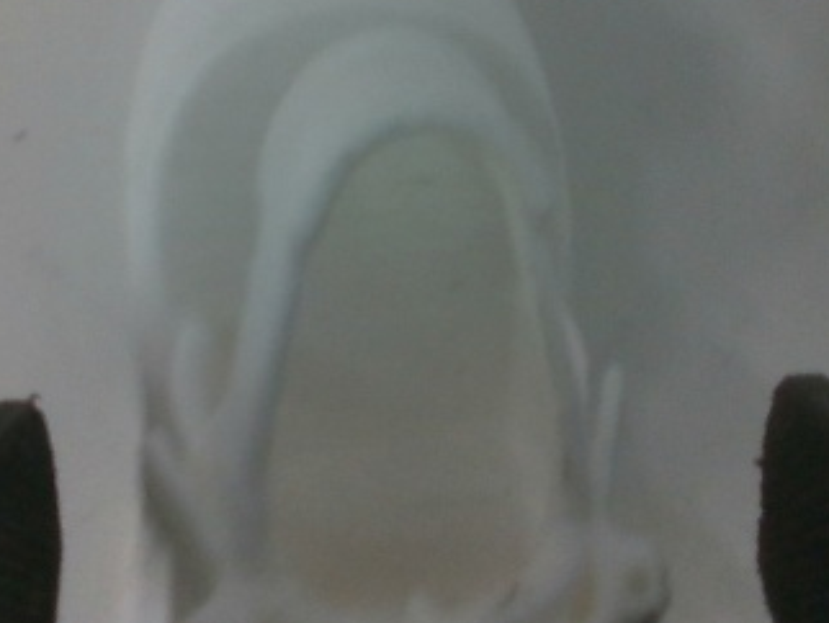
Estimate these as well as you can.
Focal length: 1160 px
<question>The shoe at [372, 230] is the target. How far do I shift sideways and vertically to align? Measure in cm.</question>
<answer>0.5 cm left and 1.6 cm up.</answer>
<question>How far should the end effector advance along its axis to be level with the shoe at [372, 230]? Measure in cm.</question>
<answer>2.3 cm.</answer>
